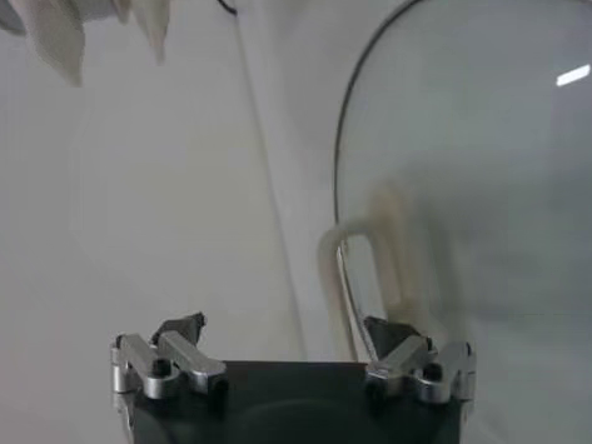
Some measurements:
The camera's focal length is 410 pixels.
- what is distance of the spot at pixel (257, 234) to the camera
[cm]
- 59.6 cm
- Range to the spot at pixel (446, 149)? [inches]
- 8.6 in
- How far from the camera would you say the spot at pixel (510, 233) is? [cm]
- 19.2 cm
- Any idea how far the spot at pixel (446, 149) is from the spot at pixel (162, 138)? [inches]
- 17.5 in
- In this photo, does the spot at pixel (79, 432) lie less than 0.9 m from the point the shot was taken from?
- yes
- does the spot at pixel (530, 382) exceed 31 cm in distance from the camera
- no
